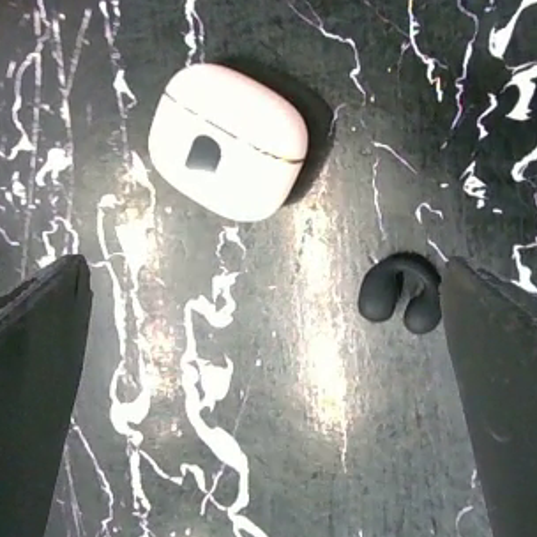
**I'm wondering whether the cream charging case is less wide than 1.4 inches. Format: JSON**
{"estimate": false}

**How much distance separates the camera from the cream charging case, in inches? Format: JSON**
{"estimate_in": 8.7}

